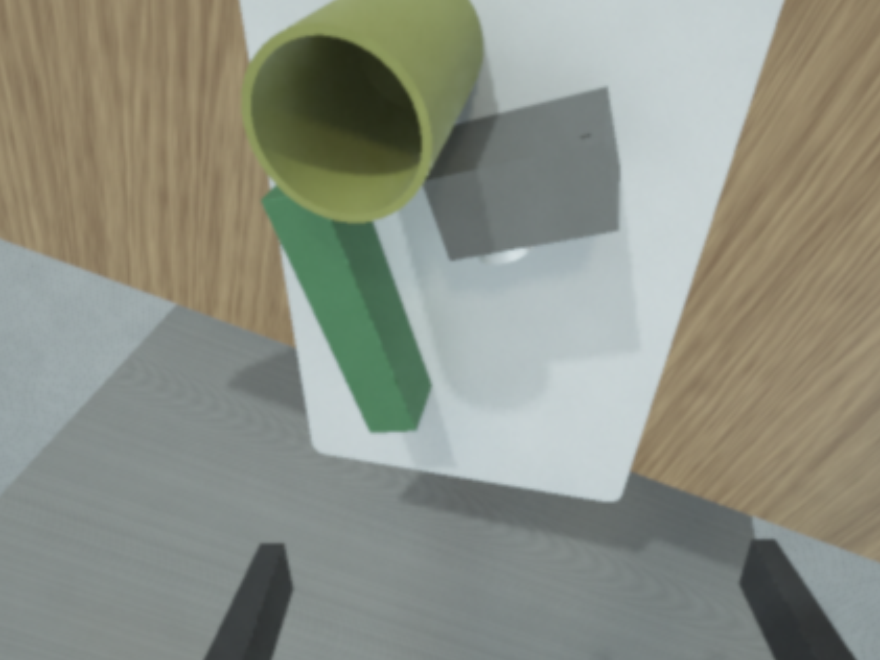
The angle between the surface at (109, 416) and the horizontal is 90 deg.
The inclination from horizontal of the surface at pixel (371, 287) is 89 deg.
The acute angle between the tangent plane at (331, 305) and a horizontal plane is 0 deg.
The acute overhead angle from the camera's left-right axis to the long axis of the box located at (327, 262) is 74 deg.
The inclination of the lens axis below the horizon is 52 deg.
